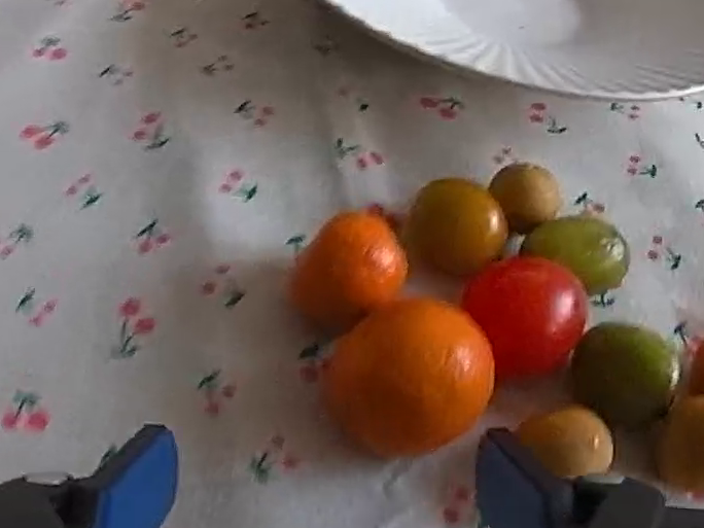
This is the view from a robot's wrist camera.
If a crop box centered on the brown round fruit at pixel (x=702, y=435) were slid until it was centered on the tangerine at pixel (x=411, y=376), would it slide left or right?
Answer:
Left.
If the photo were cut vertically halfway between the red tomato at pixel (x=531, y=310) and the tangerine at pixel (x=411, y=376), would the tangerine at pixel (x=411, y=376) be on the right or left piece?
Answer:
Left.
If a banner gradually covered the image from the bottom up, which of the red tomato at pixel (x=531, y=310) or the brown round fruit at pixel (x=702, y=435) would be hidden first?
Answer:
The brown round fruit.
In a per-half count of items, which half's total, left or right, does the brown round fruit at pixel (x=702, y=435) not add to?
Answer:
Left.
